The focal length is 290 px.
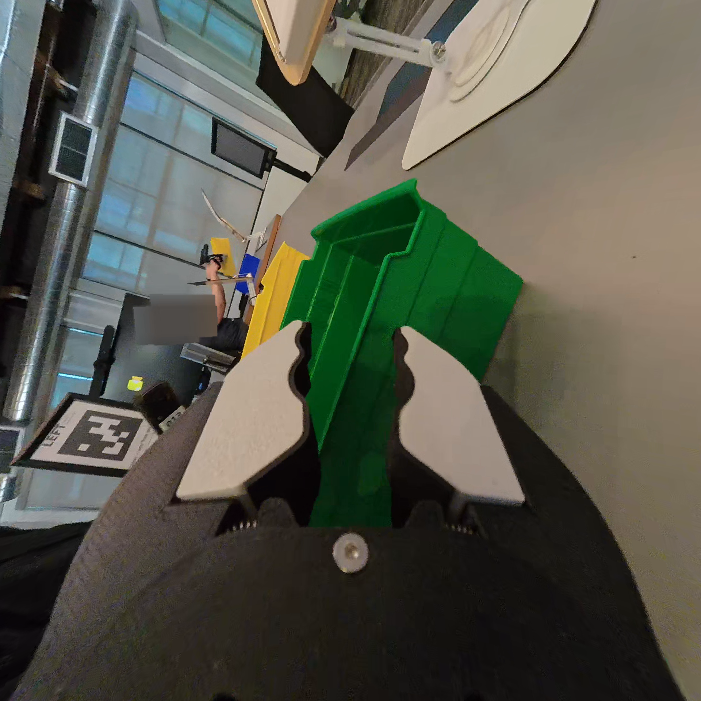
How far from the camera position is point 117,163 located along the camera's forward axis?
166.36 inches

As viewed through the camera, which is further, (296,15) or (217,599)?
(296,15)

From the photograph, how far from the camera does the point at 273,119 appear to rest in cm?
457.1

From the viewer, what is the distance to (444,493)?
0.209 feet

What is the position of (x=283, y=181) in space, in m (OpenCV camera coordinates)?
(-1.101, -2.782, 4.834)

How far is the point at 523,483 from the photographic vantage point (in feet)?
0.212

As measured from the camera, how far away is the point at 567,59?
0.202 metres

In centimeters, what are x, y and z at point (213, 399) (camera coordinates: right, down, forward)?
(-4.0, 1.4, 8.5)

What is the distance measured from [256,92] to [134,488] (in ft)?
19.894

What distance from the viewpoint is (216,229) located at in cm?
481.3

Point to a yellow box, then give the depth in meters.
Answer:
(271, 303), 0.567 meters

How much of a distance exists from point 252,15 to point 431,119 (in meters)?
6.458

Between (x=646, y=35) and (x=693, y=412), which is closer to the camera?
(x=693, y=412)

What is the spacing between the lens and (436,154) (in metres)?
0.329

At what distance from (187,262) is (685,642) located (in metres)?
5.655

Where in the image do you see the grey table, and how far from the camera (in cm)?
(606,341), 14.0 cm

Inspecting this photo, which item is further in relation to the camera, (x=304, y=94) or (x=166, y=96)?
(x=166, y=96)

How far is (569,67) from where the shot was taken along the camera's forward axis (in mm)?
199
